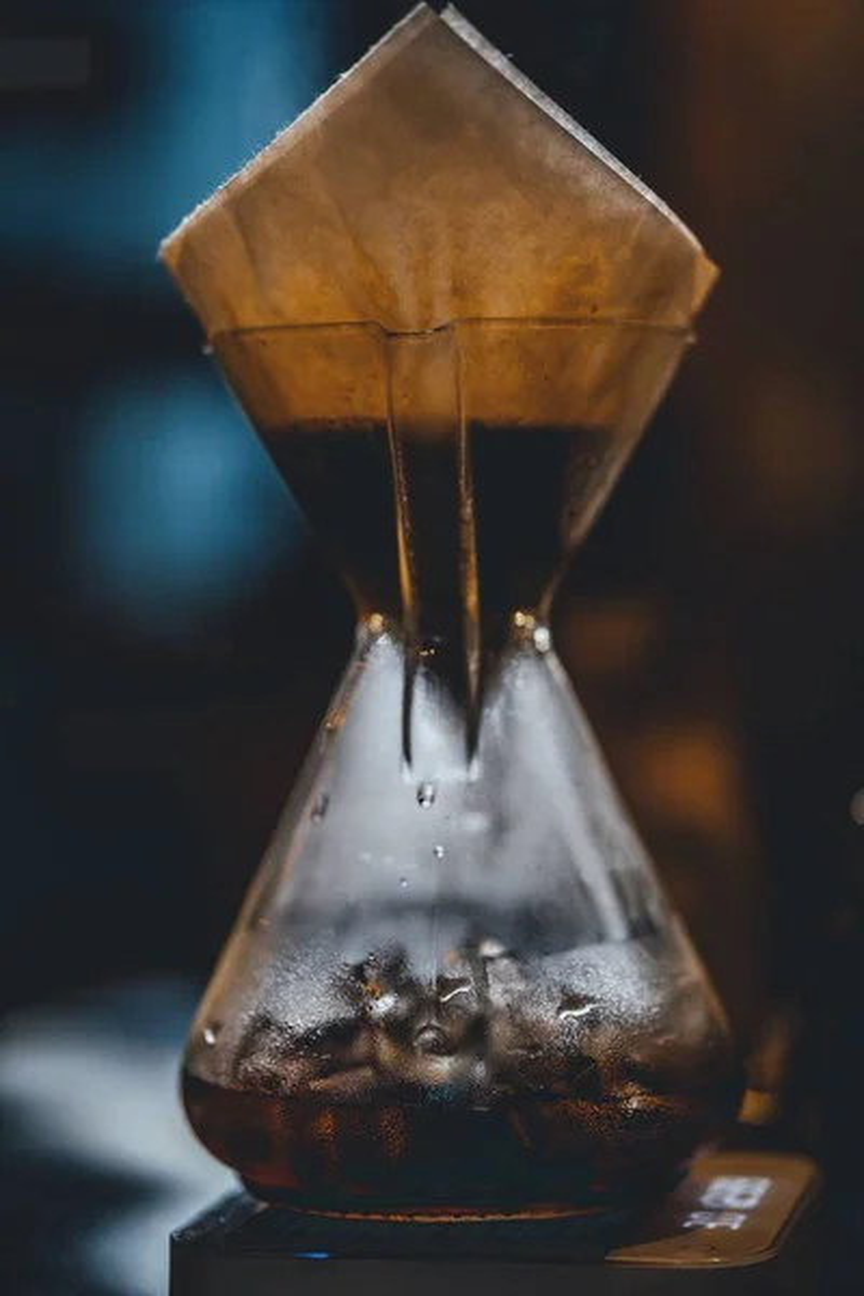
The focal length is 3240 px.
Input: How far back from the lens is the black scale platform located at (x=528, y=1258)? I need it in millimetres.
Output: 769 millimetres
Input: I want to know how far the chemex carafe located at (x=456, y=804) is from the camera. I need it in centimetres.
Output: 80.3 centimetres
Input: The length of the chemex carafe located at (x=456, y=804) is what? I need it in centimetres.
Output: 22.0 centimetres
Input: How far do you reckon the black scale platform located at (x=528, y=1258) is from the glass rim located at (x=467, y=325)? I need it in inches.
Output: 8.8 inches
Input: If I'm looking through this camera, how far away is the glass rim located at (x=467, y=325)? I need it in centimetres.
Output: 79.0 centimetres
